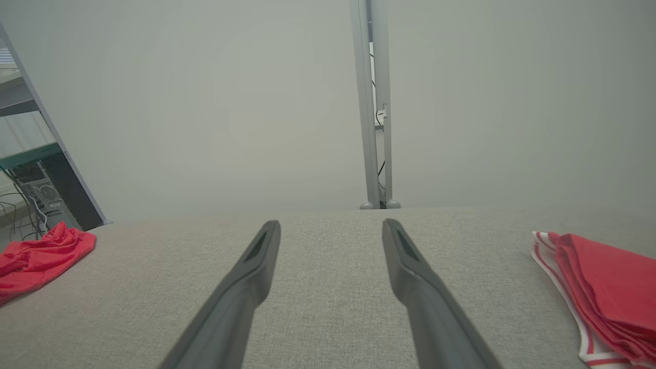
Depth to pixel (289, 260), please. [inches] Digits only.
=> 12.3
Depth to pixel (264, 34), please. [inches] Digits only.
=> 22.5
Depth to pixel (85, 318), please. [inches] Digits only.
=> 10.7
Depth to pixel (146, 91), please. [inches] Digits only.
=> 26.8
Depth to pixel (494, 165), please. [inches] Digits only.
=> 24.2
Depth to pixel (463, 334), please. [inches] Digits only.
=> 2.4
